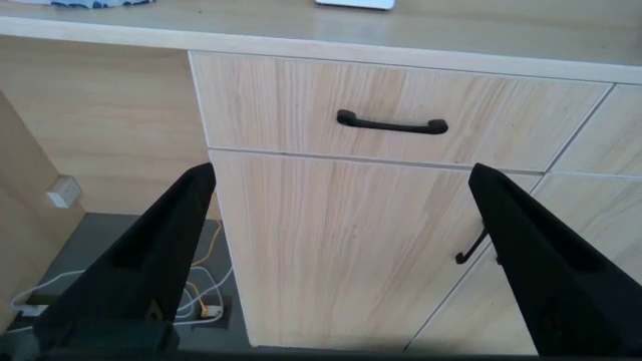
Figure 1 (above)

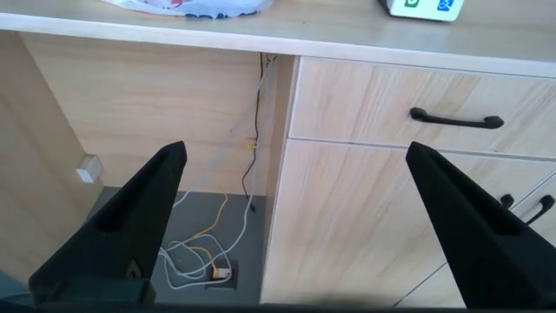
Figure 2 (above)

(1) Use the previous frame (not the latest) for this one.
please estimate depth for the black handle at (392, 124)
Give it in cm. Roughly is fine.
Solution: Roughly 37 centimetres.
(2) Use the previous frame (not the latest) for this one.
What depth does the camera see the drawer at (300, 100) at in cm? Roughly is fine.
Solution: 37 centimetres.
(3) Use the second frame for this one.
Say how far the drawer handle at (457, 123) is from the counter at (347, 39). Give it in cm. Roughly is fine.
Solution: Just about 18 centimetres.
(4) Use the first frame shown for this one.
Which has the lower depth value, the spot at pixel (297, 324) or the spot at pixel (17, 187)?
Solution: The spot at pixel (297, 324), by the look of it.
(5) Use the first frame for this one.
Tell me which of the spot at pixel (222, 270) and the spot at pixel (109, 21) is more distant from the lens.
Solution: The spot at pixel (222, 270), it's more distant.
